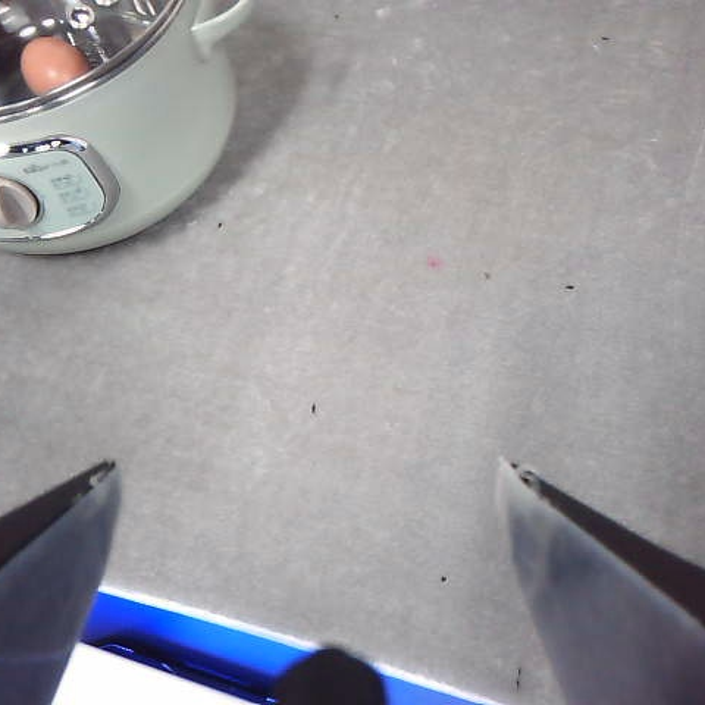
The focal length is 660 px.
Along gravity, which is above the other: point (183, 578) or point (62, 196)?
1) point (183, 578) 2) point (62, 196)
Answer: 2) point (62, 196)
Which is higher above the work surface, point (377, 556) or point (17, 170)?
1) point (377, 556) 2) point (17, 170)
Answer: 2) point (17, 170)
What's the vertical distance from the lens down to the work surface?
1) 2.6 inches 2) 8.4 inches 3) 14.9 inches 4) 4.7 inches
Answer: 3) 14.9 inches
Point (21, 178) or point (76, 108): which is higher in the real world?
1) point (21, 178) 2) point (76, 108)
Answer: 2) point (76, 108)
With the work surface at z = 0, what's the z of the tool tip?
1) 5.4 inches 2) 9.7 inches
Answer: 2) 9.7 inches
